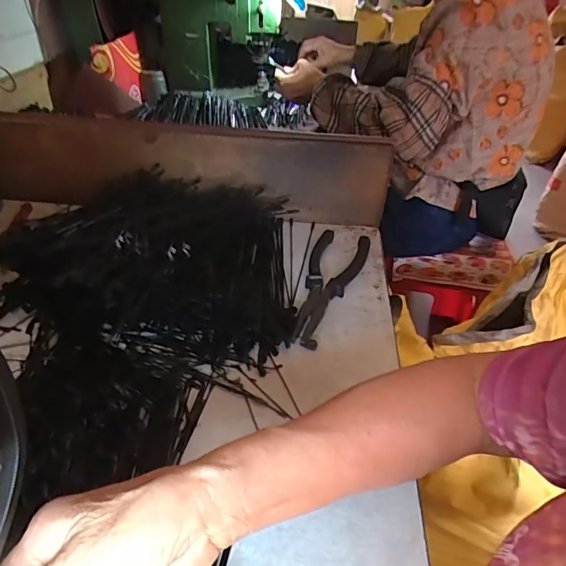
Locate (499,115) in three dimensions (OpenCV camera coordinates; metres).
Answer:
(0.377, -0.292, 0.762)

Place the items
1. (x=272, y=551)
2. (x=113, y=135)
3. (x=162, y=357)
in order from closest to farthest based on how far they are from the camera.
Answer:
(x=272, y=551) < (x=162, y=357) < (x=113, y=135)

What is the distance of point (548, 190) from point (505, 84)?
1.364 metres

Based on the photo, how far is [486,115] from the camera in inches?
29.98

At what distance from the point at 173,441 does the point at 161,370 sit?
69mm

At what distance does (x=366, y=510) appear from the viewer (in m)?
0.298

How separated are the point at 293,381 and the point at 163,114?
2.018 feet

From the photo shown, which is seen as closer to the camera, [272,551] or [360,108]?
[272,551]

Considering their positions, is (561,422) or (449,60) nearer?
(561,422)

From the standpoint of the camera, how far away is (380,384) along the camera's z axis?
28.9 centimetres

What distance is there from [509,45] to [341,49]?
1.412 feet

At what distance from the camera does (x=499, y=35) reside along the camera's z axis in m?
0.661

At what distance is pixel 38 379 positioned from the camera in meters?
0.352

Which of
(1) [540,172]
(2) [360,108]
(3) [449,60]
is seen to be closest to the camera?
(3) [449,60]

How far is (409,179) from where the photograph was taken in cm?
92.5

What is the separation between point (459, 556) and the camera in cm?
87.3

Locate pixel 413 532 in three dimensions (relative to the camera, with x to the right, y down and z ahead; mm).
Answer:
(86, 164, 288)

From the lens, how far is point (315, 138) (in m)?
0.521

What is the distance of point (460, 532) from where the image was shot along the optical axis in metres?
0.798

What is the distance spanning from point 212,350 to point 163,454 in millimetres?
103

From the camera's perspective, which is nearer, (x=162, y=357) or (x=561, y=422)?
(x=561, y=422)

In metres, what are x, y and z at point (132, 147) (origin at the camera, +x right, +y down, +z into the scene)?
(-0.185, -0.167, 0.538)

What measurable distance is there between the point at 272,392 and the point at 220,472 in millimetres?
159
